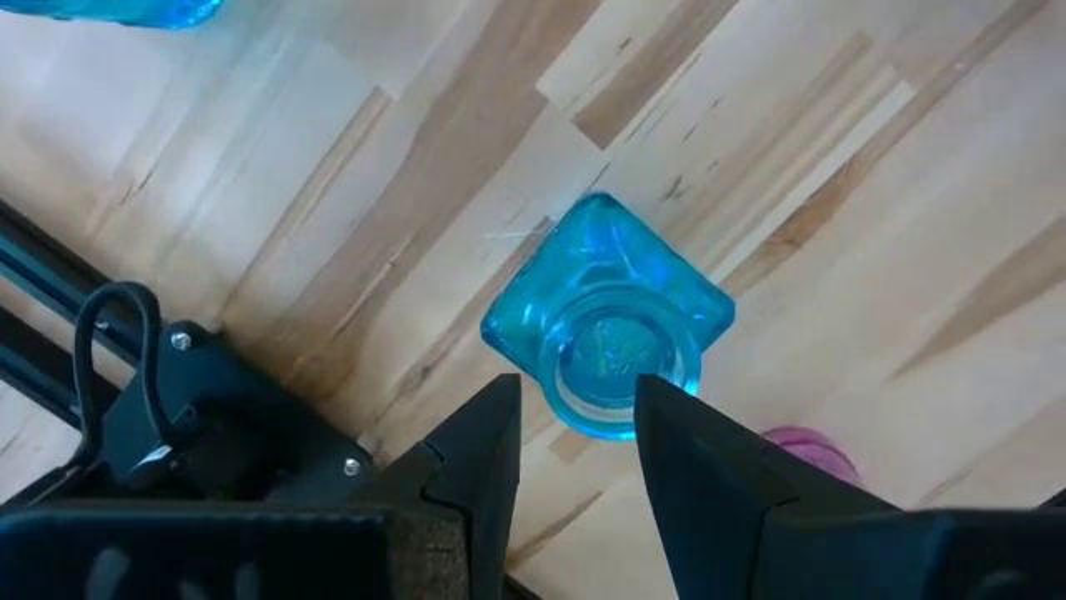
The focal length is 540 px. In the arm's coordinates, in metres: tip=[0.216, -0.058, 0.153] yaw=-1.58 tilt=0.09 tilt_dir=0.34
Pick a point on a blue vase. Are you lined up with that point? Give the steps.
Blue vase: pixel (608, 314)
Going straight down, the gripper lands at: (577, 329)
Offset right in the image: about 0.009 m
Offset up in the image: about 0.004 m
Image right, in the arm's axes = (cos(yaw), sin(yaw)) = (cos(-1.58), sin(-1.58)) = (-0.009, -1.000)
Image up, in the arm's axes = (-sin(yaw), cos(yaw)) = (1.000, -0.009)
Move = offset right * image right + offset up * image up = 0.009 * (-0.009, -1.000) + 0.004 * (1.000, -0.009) = (0.004, -0.009) m
New position = tip + move = (0.216, -0.058) + (0.004, -0.009) = (0.220, -0.067) m
Length of the move = sqrt(0.004^2 + (-0.009)^2) = 0.010 m
Lined up (within 0.02 m)? 0.010 < 0.02, so yes
